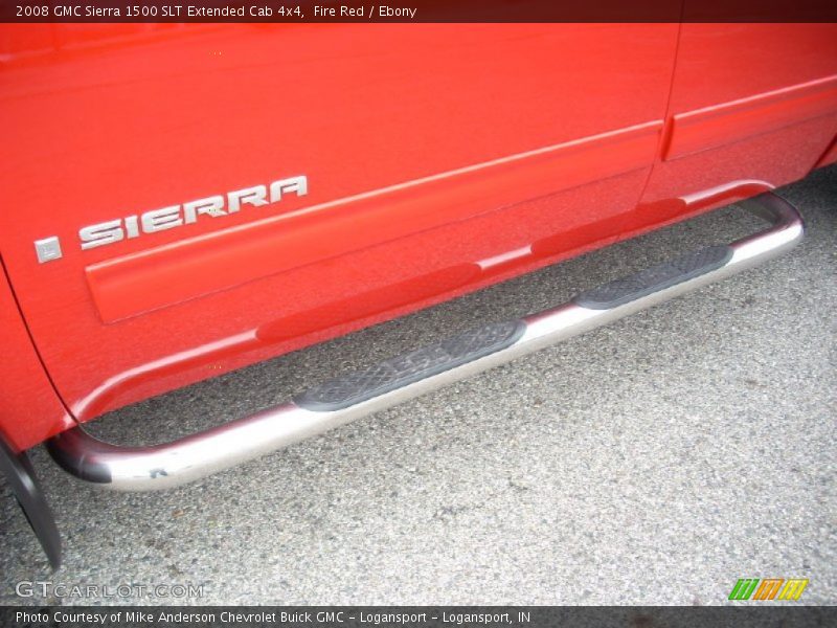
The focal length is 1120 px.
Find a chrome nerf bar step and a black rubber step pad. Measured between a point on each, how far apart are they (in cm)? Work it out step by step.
Chrome nerf bar step: pixel (420, 366), depth ≈ 222.0 cm
Black rubber step pad: pixel (411, 366), depth ≈ 222.0 cm
Offset across the image ≈ 1.7 cm
Depth offset = 222.0 − 222.0 = 0.0 cm
Straight-line distance = √(offset across the image² + depth offset²) = √(1.7² + 0.0²) = 1.7 cm
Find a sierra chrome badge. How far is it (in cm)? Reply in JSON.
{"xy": [173, 217], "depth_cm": 185.5}
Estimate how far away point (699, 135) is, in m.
2.40
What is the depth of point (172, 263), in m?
1.89
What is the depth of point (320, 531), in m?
2.26
